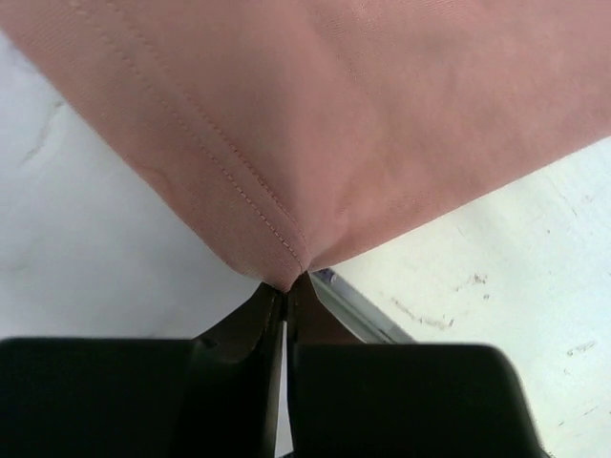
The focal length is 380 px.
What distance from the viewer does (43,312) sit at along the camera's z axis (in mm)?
171

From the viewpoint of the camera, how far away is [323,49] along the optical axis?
115 mm

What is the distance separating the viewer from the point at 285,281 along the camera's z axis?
0.408ft

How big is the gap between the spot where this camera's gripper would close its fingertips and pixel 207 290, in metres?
0.040

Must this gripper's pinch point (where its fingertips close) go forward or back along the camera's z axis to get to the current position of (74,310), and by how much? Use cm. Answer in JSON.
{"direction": "forward", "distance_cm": 2.0}

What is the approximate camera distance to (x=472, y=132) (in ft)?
0.418

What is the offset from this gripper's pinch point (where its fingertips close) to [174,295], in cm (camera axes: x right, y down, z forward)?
(-5.2, 1.0, 1.6)

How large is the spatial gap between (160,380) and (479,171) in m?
0.132

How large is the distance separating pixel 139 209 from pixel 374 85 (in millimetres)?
97

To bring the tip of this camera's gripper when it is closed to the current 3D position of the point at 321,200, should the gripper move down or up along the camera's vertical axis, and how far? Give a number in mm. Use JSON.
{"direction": "up", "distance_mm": 29}

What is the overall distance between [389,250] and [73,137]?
0.415ft

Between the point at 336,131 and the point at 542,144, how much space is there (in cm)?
7.3

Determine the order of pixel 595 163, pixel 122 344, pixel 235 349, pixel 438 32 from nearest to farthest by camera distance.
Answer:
pixel 122 344, pixel 235 349, pixel 438 32, pixel 595 163

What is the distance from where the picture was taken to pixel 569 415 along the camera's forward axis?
8.58 inches

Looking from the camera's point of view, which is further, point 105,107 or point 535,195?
point 535,195

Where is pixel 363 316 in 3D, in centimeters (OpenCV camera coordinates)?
(2.7, 3.9, 17.8)

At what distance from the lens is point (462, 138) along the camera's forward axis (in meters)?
0.128

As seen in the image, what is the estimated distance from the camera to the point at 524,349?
0.622 feet

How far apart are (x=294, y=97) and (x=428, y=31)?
4.5 centimetres

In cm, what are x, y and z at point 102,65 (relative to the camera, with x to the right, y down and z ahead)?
(-6.3, -5.3, 11.5)

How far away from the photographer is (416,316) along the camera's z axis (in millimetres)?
178

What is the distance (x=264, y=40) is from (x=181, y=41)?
0.084 feet

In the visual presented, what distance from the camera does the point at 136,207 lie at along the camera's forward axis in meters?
0.142

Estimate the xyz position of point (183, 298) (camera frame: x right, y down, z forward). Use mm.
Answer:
(-54, 28, 166)

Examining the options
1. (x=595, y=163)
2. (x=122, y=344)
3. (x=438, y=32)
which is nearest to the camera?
(x=122, y=344)

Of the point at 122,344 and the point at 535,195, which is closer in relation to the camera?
the point at 122,344

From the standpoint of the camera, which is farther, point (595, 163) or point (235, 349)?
point (595, 163)
